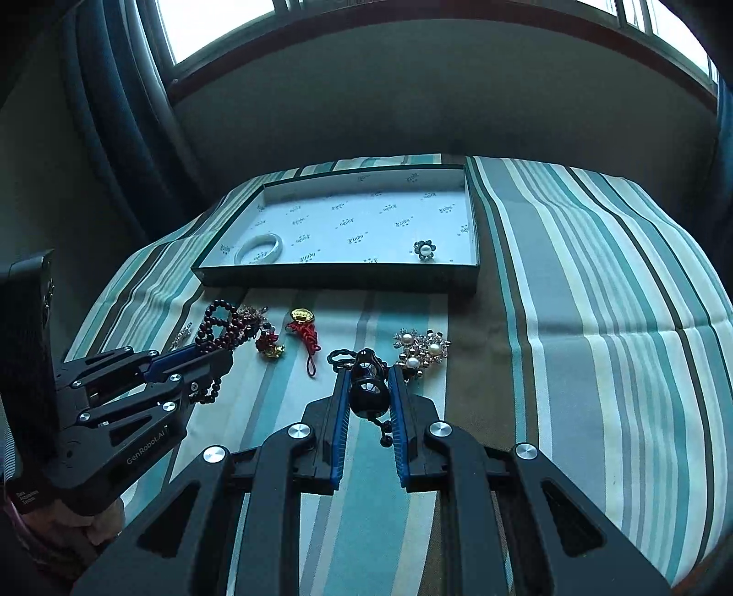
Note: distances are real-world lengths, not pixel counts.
d(pixel (x=288, y=218), pixel (x=443, y=312)) = 27.6 centimetres
d(pixel (x=331, y=235), pixel (x=130, y=279)) = 44.4 centimetres
d(pixel (x=506, y=429), pixel (x=153, y=448)) = 20.2 centimetres
depth reading for pixel (x=516, y=217) = 30.3 centimetres
